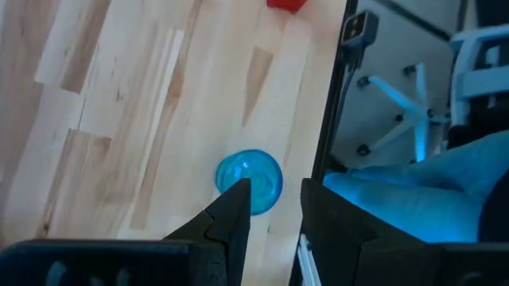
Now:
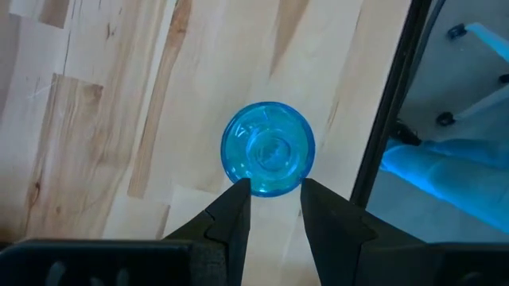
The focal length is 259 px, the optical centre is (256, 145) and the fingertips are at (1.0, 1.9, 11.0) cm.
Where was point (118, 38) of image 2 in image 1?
[126, 102]
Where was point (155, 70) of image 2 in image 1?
[155, 125]
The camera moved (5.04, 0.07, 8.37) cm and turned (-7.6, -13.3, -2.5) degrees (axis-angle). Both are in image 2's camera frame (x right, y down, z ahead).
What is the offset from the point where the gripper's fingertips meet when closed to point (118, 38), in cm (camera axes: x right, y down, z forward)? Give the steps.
Same point in image 1: (126, 102)
Lens distortion: small
Corrected for the turn = (126, 102) rotated by (7.6, 13.3, 2.5) degrees = (194, 67)
Parallax in x = 194 - 118 = 76 px
Pixels from centre = 194 - 256 = -62 px
Depth = (focal length · move right - pixels from centre · move ahead) / parallax = (259 · 5.04 - (-62) · 8.37) / 76 = (1305.36 - (-518.94)) / 76 = 1824.3 / 76 = 24.0 cm
Right of the camera ≈ -12.8 cm
Down from the camera ≈ -10.1 cm
From the fingertips = (right, down, depth) - fingertips = (-12.8, -10.1, 24.0) - (1.0, 1.9, 11.0) = (-13.8, -12.0, 13.0) cm
Between the fingers? no
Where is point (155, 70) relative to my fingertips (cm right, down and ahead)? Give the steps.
Same point in image 1: (155, 125)
Lens distortion: small
Corrected for the turn = (155, 125) rotated by (7.6, 13.3, 2.5) degrees = (220, 89)
Parallax in x = 220 - 155 = 65 px
Pixels from centre = 220 - 256 = -36 px
Depth = (focal length · move right - pixels from centre · move ahead) / parallax = (259 · 5.04 - (-36) · 8.37) / 65 = (1305.36 - (-301.32)) / 65 = 1606.68 / 65 = 24.7 cm
Right of the camera = (x - centre x) · depth / focal length = (155 - 256) · 24.7 / 259 = -9.6 cm
Down from the camera = (y - centre y) · depth / focal length = (70 - 145) · 24.7 / 259 = -7.2 cm
From the fingertips = (right, down, depth) - fingertips = (-9.6, -7.2, 24.7) - (1.0, 1.9, 11.0) = (-10.6, -9.1, 13.7) cm
Between the fingers? no
